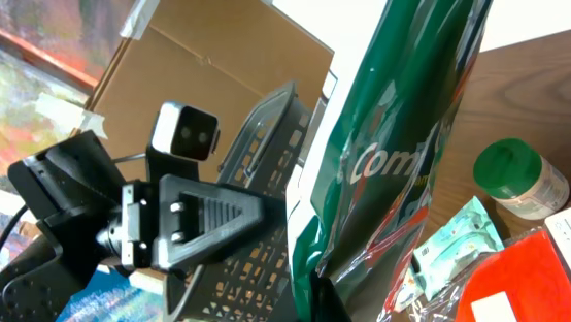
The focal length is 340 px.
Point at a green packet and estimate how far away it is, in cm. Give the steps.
Location: (466, 237)
Endpoints: (417, 272), (491, 221)
Size in pixels = √((491 - 417)² + (272 - 221)²) = 90 px
Real size ≈ 12.3 cm
Distance = focal length · real size / size in pixels = 340 · 12.3 / 90 = 46.5 cm
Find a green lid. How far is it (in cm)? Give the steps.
Location: (507, 164)
Endpoints: (486, 192), (527, 145)
Size in pixels = √((527 - 486)² + (192 - 145)²) = 62 px
Real size ≈ 6.3 cm
Distance = focal length · real size / size in pixels = 340 · 6.3 / 62 = 34.5 cm
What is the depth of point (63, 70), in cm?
84.5
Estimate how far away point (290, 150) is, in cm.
55.7
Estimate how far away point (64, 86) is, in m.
0.85
